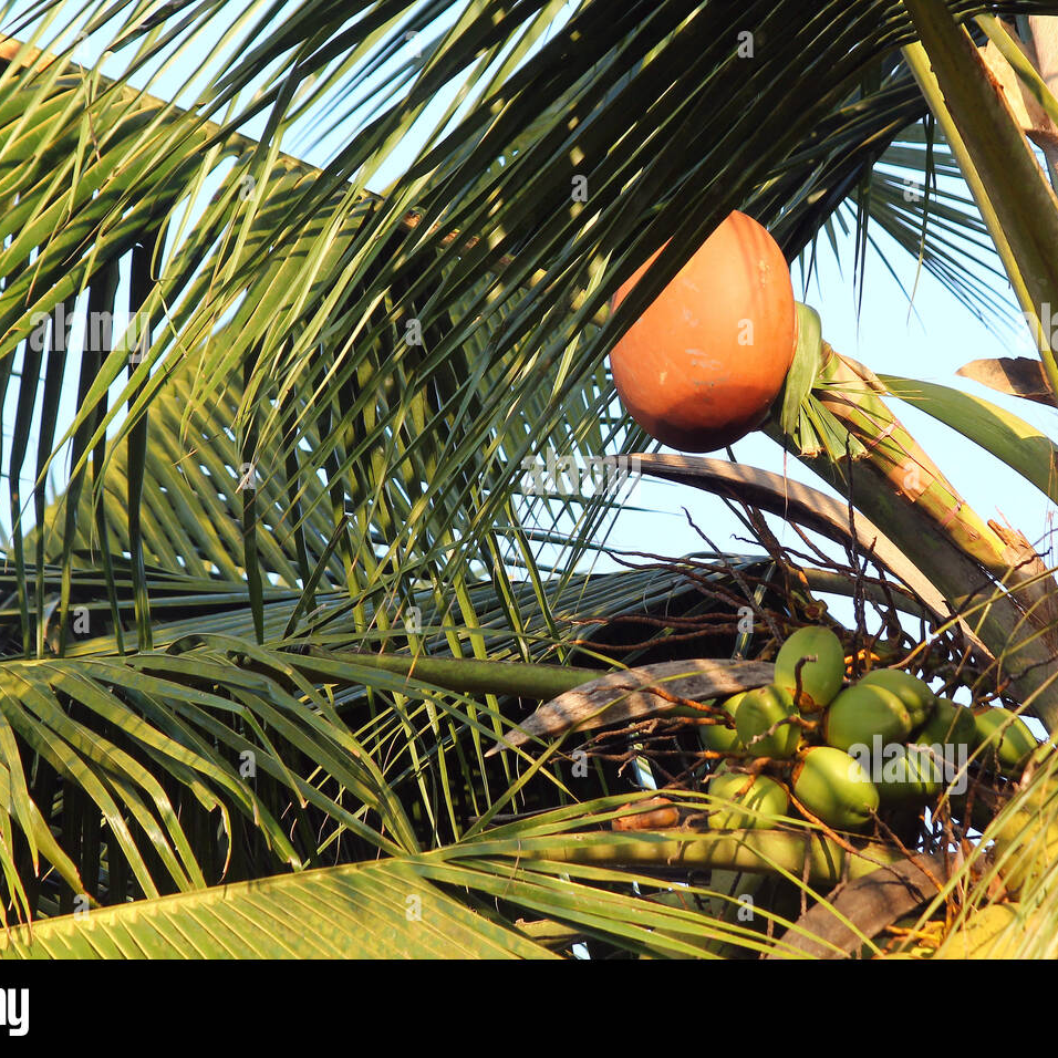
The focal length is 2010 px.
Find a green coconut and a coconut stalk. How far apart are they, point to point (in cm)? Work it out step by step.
Green coconut: pixel (835, 788), depth ≈ 255.6 cm
Coconut stalk: pixel (945, 536), depth ≈ 282.6 cm
Difference across the image ≈ 37.2 cm
Depth difference = 282.6 - 255.6 = 27.0 cm
Straight-line distance = sqrt(difference across the image^2 + depth difference^2) = sqrt(37.2^2 + 27.0^2) = 46.0 cm
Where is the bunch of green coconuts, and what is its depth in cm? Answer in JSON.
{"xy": [844, 723], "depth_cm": 259.4}
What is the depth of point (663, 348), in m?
2.698
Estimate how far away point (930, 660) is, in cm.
279.2
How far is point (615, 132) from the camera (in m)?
2.181
